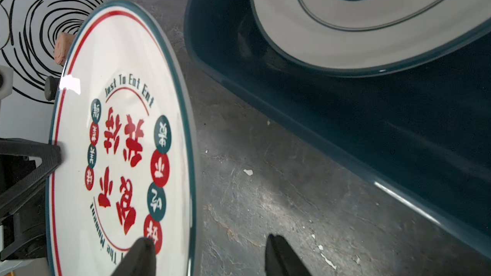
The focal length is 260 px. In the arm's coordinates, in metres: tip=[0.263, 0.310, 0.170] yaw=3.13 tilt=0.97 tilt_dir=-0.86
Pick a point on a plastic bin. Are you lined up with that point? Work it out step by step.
Plastic bin: pixel (464, 132)
Spot straight below the gripper: (205, 247)
Gap right in the picture ≈ 0.076 m
Gap up in the picture ≈ 0.044 m
Picture right, in the arm's axes = (cos(yaw), sin(yaw)) = (cos(3.13), sin(3.13)) = (-1.000, 0.012)
Picture up, in the arm's axes = (-sin(yaw), cos(yaw)) = (-0.012, -1.000)
Move = gap right × picture right + gap up × picture up = 0.076 × (-1.000, 0.012) + 0.044 × (-0.012, -1.000) = (-0.077, -0.043) m
New position = tip + move = (0.263, 0.310) + (-0.077, -0.043) = (0.186, 0.267) m
Length of the move = √((-0.077)² + (-0.043)²) = 0.088 m
Lined up (within 0.02 m)? 0.088 ≥ 0.02, so no
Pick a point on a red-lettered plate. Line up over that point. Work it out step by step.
Red-lettered plate: pixel (123, 181)
Spot straight below the gripper: (205, 247)
Gap right in the picture ≈ -0.084 m
Gap up in the picture ≈ 0.016 m
Picture right, in the arm's axes = (cos(yaw), sin(yaw)) = (cos(3.13), sin(3.13)) = (-1.000, 0.012)
Picture up, in the arm's axes = (-sin(yaw), cos(yaw)) = (-0.012, -1.000)
Move = gap right × picture right + gap up × picture up = -0.084 × (-1.000, 0.012) + 0.016 × (-0.012, -1.000) = (0.084, -0.017) m
New position = tip + move = (0.263, 0.310) + (0.084, -0.017) = (0.347, 0.293) m
Length of the move = √(0.084² + (-0.017)²) = 0.086 m
Already lined up (within 0.02 m)? 0.086 ≥ 0.02, so no
